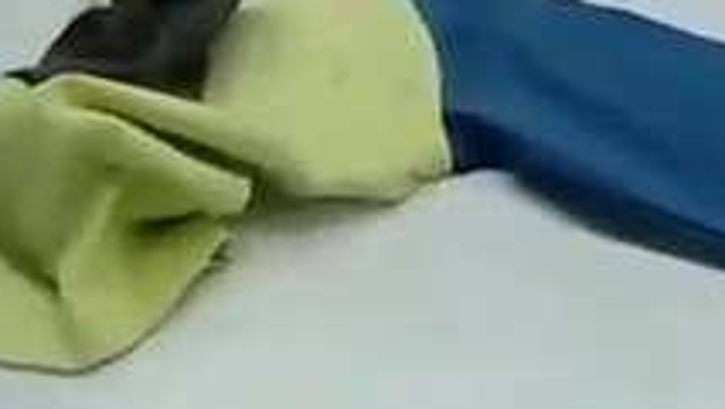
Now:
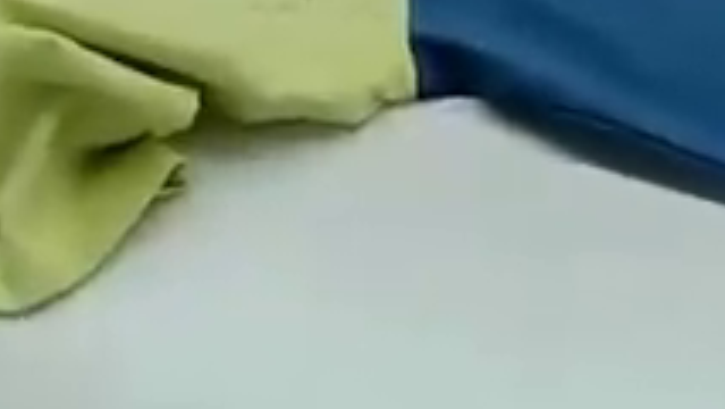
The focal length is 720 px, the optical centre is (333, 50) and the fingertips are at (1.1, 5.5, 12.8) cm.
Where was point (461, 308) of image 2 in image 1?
[490, 369]
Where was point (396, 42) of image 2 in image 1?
[430, 119]
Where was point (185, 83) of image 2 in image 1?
[238, 169]
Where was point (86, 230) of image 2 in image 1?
[140, 296]
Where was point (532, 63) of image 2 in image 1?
[558, 137]
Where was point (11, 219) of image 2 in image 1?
[71, 284]
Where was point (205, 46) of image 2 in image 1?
[256, 130]
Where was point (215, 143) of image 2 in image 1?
[262, 218]
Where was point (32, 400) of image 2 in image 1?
out of view
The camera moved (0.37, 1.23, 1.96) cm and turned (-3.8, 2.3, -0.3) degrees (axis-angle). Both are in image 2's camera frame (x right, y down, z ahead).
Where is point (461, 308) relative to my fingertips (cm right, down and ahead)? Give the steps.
Same point in image 1: (490, 369)
Lens distortion: too large to triangulate
Estimated depth ≈ 17.7 cm
Right of the camera ≈ 3.3 cm
Down from the camera ≈ 6.7 cm
Offset = (right, down, depth) − fingertips = (3.3, 6.7, 17.7) − (1.1, 5.5, 12.8) = (2.2, 1.2, 4.9) cm
Between the fingers? no
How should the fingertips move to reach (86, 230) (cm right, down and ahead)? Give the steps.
Same point in image 1: (140, 296)
Lens distortion: too large to triangulate
Estimated depth ≈ 22.0 cm
Right of the camera ≈ -8.1 cm
Down from the camera ≈ 5.9 cm
Offset = (right, down, depth) − fingertips = (-8.1, 5.9, 22.0) − (1.1, 5.5, 12.8) = (-9.2, 0.4, 9.2) cm
Between the fingers? no
